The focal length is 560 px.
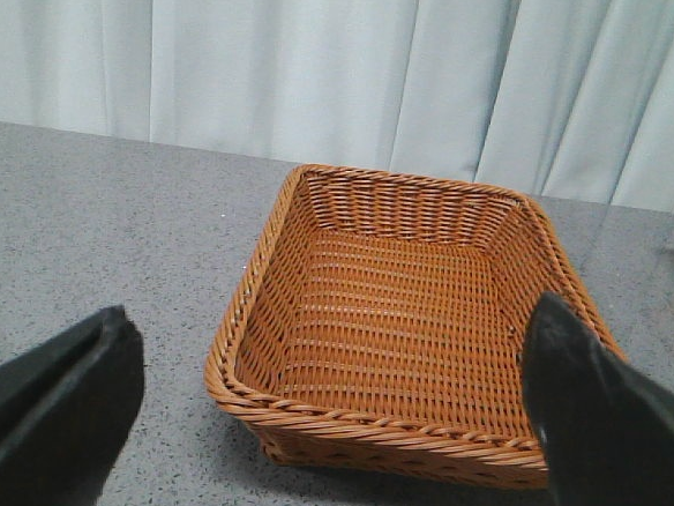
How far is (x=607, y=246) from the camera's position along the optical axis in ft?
2.09

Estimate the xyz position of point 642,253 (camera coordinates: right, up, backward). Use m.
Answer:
(0.342, 0.000, -0.632)

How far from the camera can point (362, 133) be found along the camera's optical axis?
72.4cm

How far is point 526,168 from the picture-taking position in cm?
73.4

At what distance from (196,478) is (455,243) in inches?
13.57

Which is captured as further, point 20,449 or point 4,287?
point 4,287

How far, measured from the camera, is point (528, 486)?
0.32 meters

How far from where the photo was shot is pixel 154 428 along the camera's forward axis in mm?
343

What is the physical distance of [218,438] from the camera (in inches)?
13.44

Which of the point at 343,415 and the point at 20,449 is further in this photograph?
the point at 343,415

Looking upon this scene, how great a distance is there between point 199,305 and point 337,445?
0.19 m

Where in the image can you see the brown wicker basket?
(256,387)

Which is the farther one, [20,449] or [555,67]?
[555,67]

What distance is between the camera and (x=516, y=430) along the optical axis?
360mm

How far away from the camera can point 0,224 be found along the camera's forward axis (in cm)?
52.1

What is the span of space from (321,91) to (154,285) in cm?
35.0

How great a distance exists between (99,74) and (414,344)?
1.730 feet

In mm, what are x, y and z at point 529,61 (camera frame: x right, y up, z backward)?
(226, 225, -657)
